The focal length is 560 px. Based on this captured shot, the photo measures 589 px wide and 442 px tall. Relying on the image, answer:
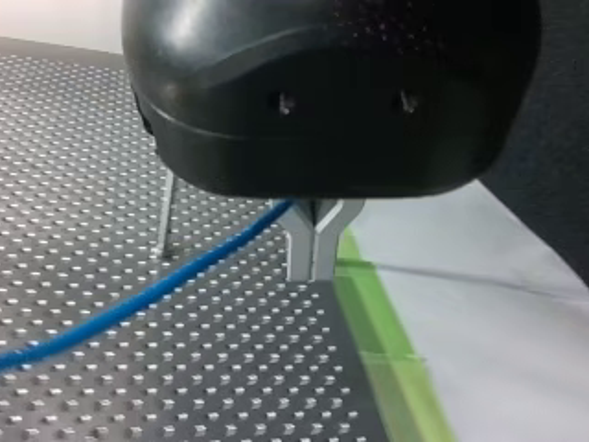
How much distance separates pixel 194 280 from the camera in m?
0.464

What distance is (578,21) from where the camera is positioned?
28.93 inches

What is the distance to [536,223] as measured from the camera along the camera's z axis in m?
0.728

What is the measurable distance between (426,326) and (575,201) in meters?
0.335

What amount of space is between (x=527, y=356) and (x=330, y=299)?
0.588 feet

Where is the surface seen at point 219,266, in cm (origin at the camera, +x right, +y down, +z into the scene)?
(-6.6, 4.0, 48.8)

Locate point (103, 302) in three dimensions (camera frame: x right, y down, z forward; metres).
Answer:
(-0.145, 0.062, 0.419)

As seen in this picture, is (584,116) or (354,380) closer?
(354,380)

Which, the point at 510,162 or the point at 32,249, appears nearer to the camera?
the point at 32,249

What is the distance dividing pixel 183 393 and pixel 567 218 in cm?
53.9

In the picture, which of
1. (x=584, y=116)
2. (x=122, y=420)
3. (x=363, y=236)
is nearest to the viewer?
(x=122, y=420)

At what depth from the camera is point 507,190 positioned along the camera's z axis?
0.795 meters

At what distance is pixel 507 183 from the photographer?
0.801 m

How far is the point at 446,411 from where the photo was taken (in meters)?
0.417

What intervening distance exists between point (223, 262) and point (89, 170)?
18.4 centimetres

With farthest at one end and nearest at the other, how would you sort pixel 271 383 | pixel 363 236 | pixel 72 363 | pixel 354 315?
pixel 363 236, pixel 354 315, pixel 271 383, pixel 72 363

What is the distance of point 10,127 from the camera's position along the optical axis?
589mm

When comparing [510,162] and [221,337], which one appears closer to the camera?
[221,337]

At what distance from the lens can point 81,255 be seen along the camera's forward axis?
17.98 inches

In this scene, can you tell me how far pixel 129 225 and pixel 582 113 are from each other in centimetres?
58.5

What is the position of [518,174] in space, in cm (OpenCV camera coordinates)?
(30.9, -6.4, 79.3)

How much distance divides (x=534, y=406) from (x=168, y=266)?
31.7 cm

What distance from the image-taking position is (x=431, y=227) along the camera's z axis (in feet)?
2.100
